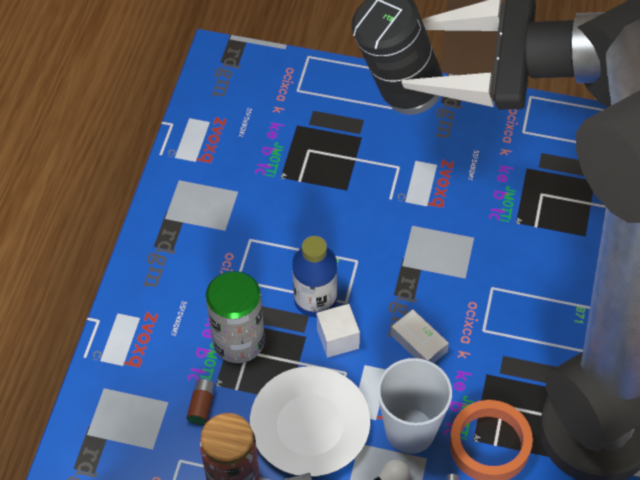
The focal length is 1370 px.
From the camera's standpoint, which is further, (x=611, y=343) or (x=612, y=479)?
(x=612, y=479)

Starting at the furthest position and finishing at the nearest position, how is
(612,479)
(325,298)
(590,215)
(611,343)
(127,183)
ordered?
1. (127,183)
2. (590,215)
3. (325,298)
4. (612,479)
5. (611,343)

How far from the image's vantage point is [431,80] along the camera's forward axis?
1.590 metres

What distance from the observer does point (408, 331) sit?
172.1cm

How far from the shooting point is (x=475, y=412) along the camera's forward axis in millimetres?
1665

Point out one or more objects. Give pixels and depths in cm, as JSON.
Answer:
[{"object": "bottle", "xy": [314, 277], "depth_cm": 168.5}, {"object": "jar", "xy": [229, 449], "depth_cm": 153.6}]

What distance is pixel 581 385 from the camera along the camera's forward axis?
1.509 metres

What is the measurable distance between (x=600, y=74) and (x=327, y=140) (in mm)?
490

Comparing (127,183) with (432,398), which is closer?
(432,398)

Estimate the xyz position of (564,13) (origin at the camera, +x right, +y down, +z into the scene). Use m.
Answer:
(0.528, -0.489, 2.969)

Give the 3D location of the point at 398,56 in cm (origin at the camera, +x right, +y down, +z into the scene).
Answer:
(9.0, -21.0, 157.0)

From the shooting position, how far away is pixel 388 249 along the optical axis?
181.6cm

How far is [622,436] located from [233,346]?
0.476 meters

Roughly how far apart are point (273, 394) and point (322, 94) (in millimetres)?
484

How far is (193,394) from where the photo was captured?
1679 millimetres

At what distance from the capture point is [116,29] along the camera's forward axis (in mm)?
2954

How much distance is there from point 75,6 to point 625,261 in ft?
6.349

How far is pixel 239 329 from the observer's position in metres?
1.650
